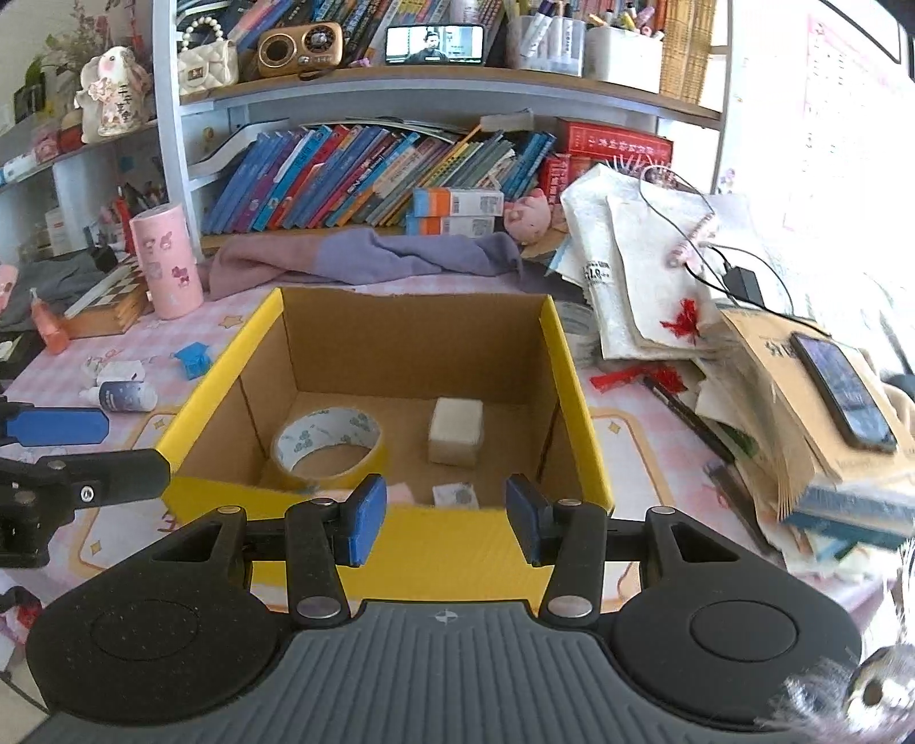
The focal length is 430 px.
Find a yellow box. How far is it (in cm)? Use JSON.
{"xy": [395, 401], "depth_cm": 40.2}
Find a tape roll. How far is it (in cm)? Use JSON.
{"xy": [329, 441], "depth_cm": 35.1}
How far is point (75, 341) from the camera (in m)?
0.492
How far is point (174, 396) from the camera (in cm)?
39.9
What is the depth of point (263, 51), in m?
0.464
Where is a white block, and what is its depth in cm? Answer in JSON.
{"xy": [455, 438], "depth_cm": 32.9}
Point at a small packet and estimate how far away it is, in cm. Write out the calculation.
Location: (455, 495)
Endpoints: (433, 495), (476, 495)
Apparent span = 476 - 433 = 43 px
Real span ~ 3.1 cm
Depth = focal length * real span / apparent span = 430 * 3.1 / 43 = 31.0 cm
